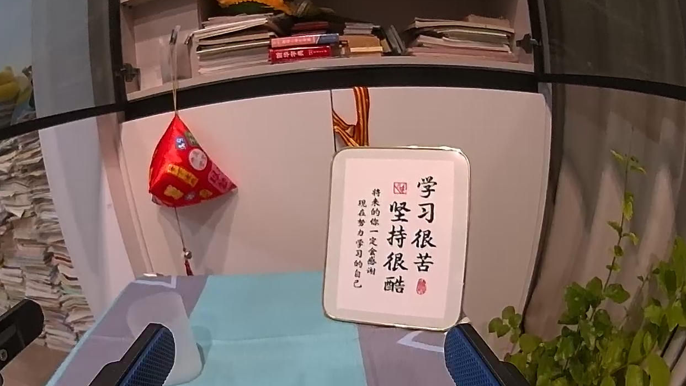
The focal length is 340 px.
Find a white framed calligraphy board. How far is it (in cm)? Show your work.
Pixel: (397, 204)
Endpoints: (391, 326), (403, 148)
Apparent size = sqrt((403 - 391)**2 + (326 - 148)**2) = 178 px
Real size ~ 24.1 cm
Depth = focal length * real size / apparent size = 340 * 24.1 / 178 = 46.0 cm
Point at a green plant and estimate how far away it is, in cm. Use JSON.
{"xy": [572, 364], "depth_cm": 39.8}
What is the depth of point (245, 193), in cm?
77.0
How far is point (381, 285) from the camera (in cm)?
44.5
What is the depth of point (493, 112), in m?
0.659
